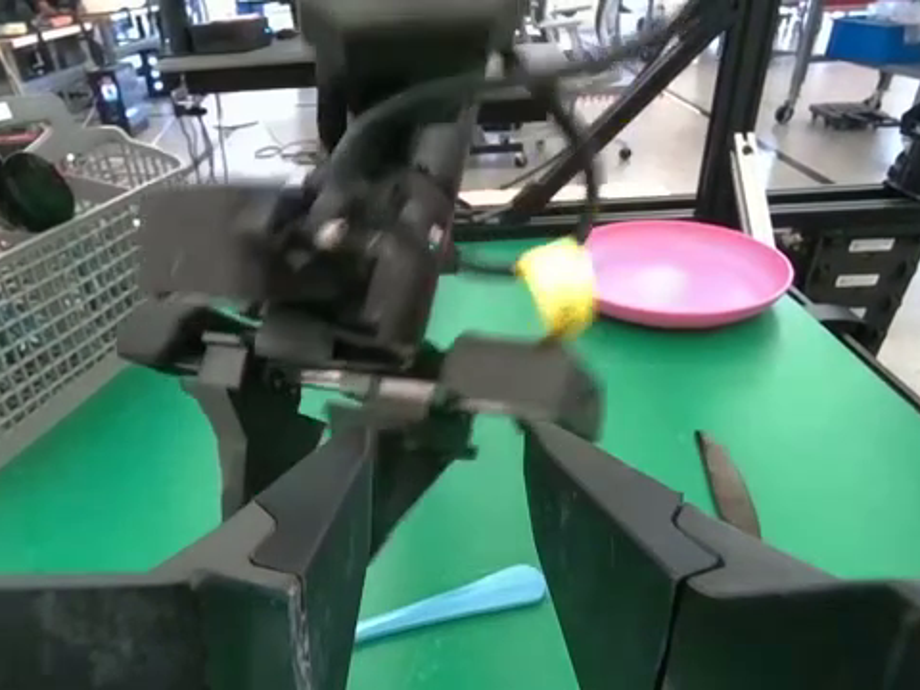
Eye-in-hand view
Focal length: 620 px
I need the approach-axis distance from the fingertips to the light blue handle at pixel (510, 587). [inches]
6.0
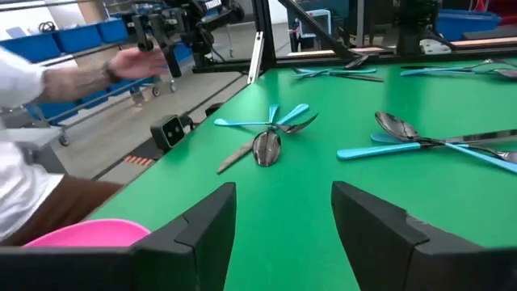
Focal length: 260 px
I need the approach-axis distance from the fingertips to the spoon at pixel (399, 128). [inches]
9.3
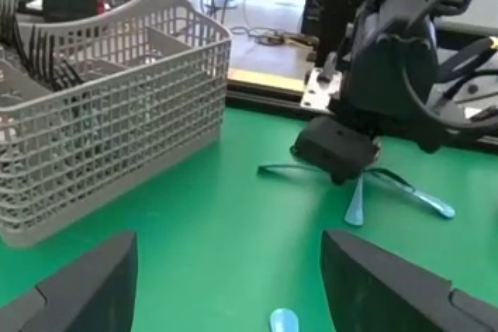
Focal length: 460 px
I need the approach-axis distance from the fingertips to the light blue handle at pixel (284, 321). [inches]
7.3
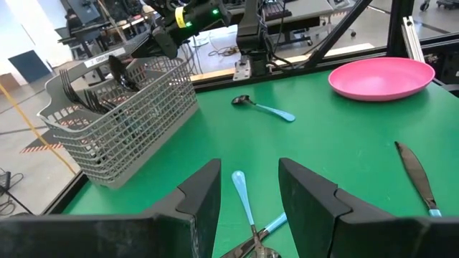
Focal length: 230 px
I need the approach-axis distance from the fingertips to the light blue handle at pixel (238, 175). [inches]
9.2
